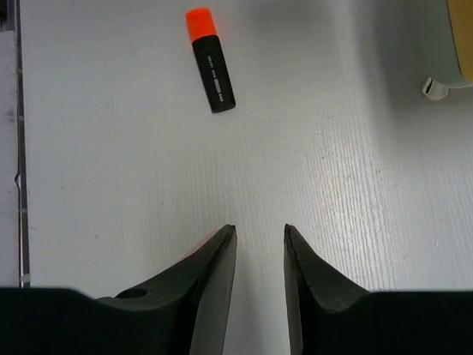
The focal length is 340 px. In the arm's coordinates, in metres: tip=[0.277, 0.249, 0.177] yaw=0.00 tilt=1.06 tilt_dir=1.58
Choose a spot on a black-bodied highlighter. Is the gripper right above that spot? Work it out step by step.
Black-bodied highlighter: pixel (203, 34)
Going straight down, the gripper lands at: (271, 245)
Gap right in the image ≈ -0.066 m
Gap up in the image ≈ 0.200 m
Image right, in the arm's axes = (cos(yaw), sin(yaw)) = (cos(0.00), sin(0.00)) = (1.000, 0.000)
Image up, in the arm's axes = (-sin(yaw), cos(yaw)) = (0.000, 1.000)
Move = gap right × image right + gap up × image up = -0.066 × (1.000, 0.000) + 0.200 × (0.000, 1.000) = (-0.066, 0.200) m
Target = tip + move = (0.277, 0.249) + (-0.066, 0.200) = (0.211, 0.449) m
Length of the move = √((-0.066)² + 0.200²) = 0.211 m
Lined up (within 0.02 m)? 0.211 ≥ 0.02, so no
